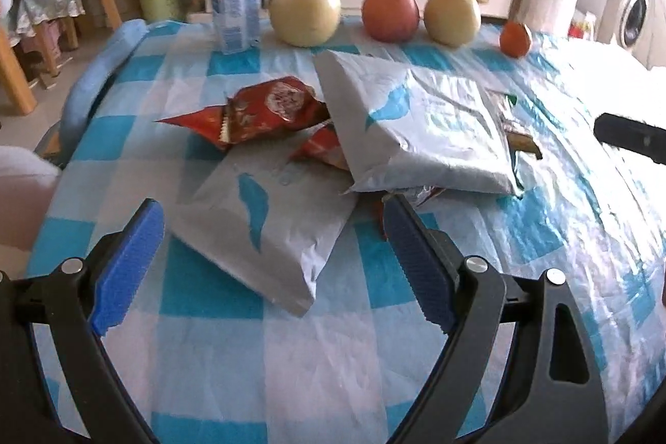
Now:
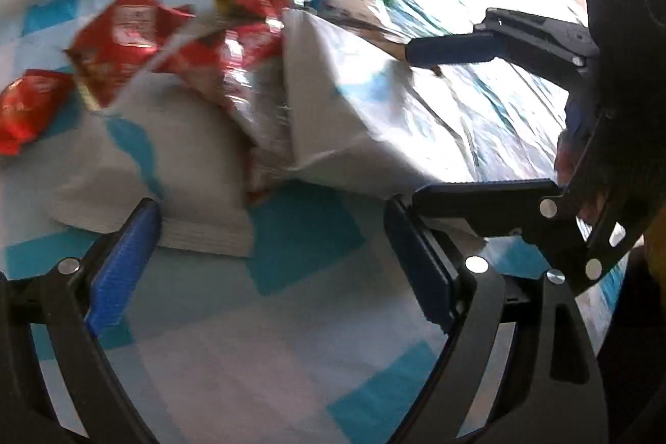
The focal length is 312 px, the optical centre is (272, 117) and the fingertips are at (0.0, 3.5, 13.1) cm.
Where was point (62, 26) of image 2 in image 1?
[246, 76]
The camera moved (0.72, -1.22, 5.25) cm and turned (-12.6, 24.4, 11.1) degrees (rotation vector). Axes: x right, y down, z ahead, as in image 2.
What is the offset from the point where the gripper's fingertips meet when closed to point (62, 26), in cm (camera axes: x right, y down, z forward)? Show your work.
Same point in image 1: (246, 76)
Lens distortion: too large to triangulate
Estimated depth ≈ 19.7 cm
Right of the camera ≈ -16.5 cm
Down from the camera ≈ -7.1 cm
From the fingertips = (right, down, depth) - fingertips = (-16.5, -7.1, 19.7) - (0.0, 3.5, 13.1) = (-16.5, -10.6, 6.6) cm
If I closed now, would that point be between the fingertips? no
